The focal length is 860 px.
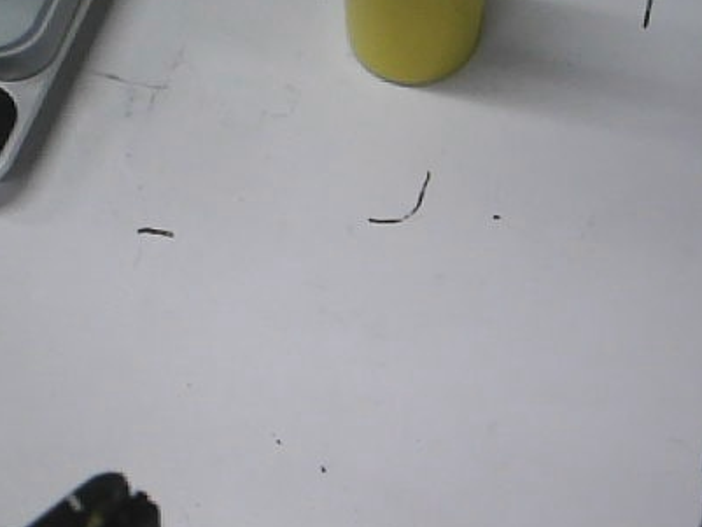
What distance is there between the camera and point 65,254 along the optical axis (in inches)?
14.82

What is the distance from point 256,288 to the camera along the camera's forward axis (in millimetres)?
369

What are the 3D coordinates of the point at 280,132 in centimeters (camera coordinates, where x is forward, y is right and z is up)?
(39.9, -3.2, 6.0)

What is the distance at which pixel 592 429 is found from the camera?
0.340 m

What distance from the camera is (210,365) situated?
0.356m

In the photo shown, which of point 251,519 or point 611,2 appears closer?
point 251,519

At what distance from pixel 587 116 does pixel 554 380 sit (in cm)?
13.0

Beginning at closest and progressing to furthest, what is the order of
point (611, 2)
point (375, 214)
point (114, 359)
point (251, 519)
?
point (251, 519) → point (114, 359) → point (375, 214) → point (611, 2)

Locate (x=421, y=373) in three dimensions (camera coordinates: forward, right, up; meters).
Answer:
(0.352, 0.029, -0.045)

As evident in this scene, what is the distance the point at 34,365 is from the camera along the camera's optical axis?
35.7 cm

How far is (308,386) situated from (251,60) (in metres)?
0.161

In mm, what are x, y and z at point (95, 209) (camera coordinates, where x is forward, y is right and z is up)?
(384, -110, 23)

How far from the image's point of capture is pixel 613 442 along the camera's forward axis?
338 millimetres

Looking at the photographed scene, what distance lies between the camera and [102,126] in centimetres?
40.1

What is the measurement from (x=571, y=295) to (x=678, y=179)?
3.05 inches

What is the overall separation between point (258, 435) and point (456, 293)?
3.98 inches

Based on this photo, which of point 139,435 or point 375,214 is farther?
point 375,214

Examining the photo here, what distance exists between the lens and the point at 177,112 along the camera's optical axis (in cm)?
40.3

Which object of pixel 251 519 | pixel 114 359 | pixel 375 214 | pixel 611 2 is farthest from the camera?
pixel 611 2

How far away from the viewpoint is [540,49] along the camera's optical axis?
415 millimetres

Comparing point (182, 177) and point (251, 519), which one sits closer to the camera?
point (251, 519)

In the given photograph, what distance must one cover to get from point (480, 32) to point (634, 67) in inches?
2.98

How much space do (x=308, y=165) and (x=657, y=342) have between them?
0.170 metres
